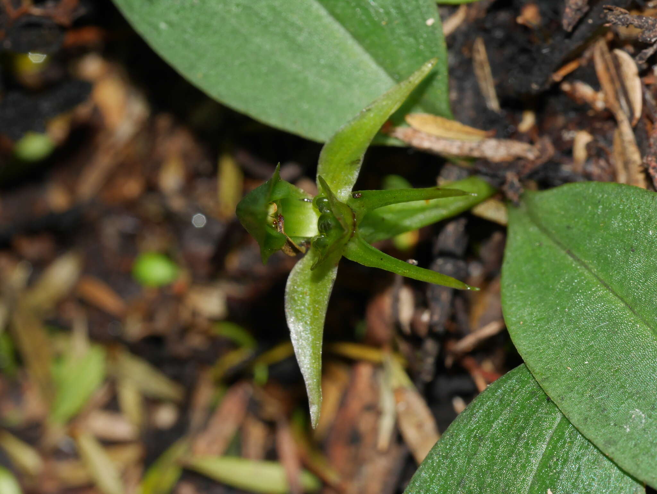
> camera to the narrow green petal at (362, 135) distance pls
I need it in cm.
6.0 cm
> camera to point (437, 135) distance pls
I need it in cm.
7.0 cm
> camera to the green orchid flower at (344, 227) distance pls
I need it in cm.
5.7 cm
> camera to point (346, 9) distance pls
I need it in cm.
6.6 cm
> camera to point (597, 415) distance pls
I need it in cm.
5.7 cm
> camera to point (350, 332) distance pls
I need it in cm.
8.7 cm
